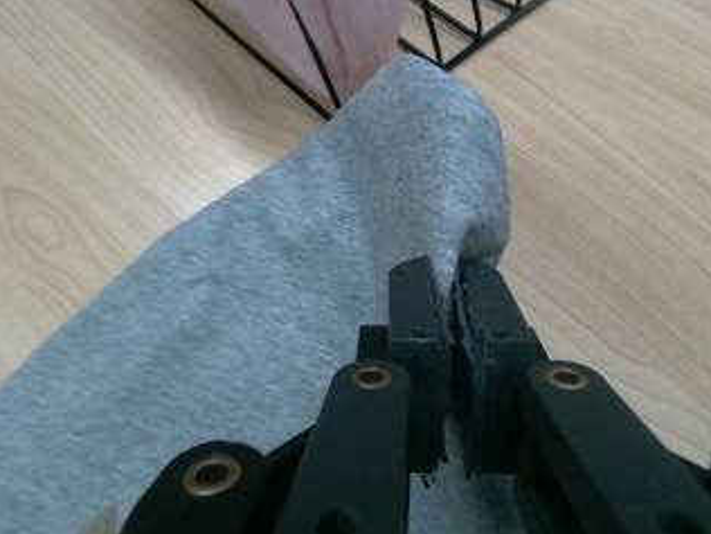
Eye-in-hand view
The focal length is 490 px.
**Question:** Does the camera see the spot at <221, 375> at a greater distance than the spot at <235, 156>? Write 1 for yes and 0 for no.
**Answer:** 0

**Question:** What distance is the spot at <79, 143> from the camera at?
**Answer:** 0.254 m

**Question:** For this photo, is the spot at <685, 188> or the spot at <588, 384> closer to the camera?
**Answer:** the spot at <588, 384>

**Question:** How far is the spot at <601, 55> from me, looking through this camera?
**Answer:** 0.251 m

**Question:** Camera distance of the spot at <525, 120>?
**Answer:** 0.237 m

